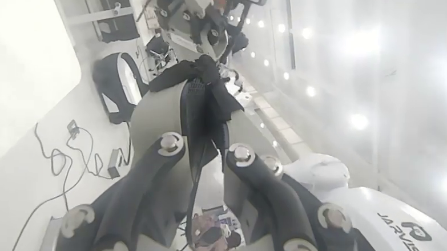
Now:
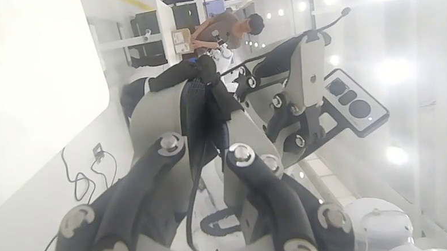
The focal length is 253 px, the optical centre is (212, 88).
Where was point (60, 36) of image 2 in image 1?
[27, 13]
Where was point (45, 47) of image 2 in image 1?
[13, 24]
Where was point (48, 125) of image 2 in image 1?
[23, 100]
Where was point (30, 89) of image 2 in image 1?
[3, 66]
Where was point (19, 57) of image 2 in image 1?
out of view
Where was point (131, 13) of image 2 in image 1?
out of view
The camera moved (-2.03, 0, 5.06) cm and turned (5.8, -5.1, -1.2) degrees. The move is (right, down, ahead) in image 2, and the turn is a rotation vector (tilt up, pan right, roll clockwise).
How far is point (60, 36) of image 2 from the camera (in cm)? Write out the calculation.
In image 1: (27, 13)
Lens distortion: small
Without the rotation = (27, 13) rotated by (-5.8, 5.1, 1.2) degrees = (65, 40)
Shift in x = 65 - 60 = 5 px, too small to triangulate
Depth ≈ 49.8 cm
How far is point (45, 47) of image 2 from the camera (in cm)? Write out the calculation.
In image 1: (13, 24)
Lens distortion: small
Without the rotation = (13, 24) rotated by (-5.8, 5.1, 1.2) degrees = (52, 50)
Shift in x = 52 - 45 = 7 px, too small to triangulate
Depth ≈ 44.5 cm
